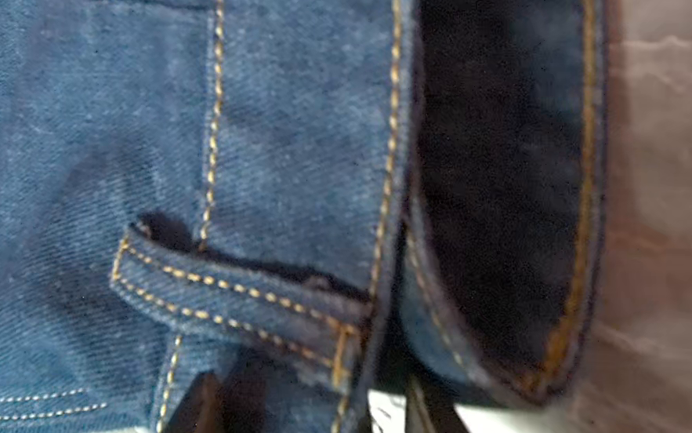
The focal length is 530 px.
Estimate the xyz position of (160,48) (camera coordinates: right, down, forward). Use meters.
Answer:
(-0.040, -0.033, 0.106)

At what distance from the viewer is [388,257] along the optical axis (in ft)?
0.30

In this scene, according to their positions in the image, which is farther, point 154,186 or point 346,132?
point 154,186

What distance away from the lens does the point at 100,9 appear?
0.11m

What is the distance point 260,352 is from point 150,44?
6.3 centimetres

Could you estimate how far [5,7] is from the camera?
0.459 feet

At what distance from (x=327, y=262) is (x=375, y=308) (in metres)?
0.01

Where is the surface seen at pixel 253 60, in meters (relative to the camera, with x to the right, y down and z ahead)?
(-0.017, -0.026, 0.091)

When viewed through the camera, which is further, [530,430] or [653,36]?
[530,430]

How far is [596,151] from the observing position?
10.3 centimetres

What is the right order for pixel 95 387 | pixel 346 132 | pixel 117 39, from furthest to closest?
pixel 95 387 → pixel 117 39 → pixel 346 132

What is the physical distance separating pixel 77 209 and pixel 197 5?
0.06m

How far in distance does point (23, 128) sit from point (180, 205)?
2.35 inches

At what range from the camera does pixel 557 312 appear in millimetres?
108

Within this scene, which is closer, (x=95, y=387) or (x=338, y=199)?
(x=338, y=199)

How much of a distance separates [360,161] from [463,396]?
1.65 inches

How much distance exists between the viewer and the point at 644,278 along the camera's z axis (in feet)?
0.35

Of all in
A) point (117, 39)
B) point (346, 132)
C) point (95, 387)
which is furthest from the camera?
point (95, 387)

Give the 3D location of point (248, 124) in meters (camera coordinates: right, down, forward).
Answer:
(-0.018, -0.016, 0.094)

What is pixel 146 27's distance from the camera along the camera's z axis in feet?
0.35

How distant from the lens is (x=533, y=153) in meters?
0.11

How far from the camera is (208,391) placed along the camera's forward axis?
9.3cm

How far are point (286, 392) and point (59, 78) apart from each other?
3.57 inches
